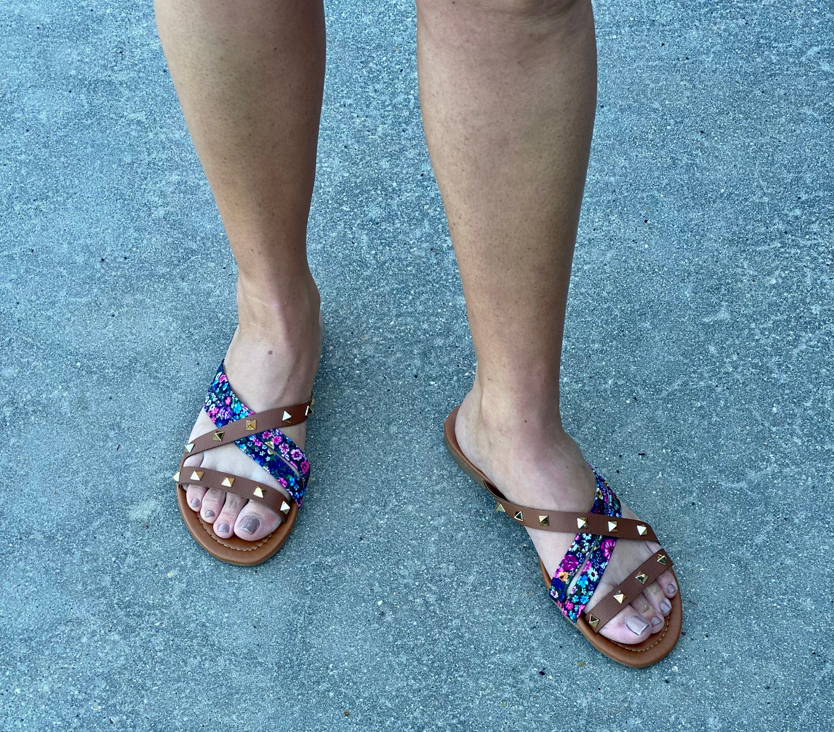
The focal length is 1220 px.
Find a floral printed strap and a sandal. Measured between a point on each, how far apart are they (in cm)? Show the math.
Floral printed strap: pixel (586, 557), depth ~ 85.6 cm
Sandal: pixel (590, 562), depth ~ 85.6 cm
Gap in the image plane ~ 0.5 cm
Depth gap = 85.6 - 85.6 = 0.0 cm
Total distance = sqrt(gap in the image plane**2 + depth gap**2) = sqrt(0.5**2 + 0.0**2) = 0.5 cm
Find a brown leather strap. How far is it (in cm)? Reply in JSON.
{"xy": [572, 520], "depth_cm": 85.6}
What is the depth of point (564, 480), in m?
0.861
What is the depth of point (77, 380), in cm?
98.0
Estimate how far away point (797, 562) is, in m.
0.893
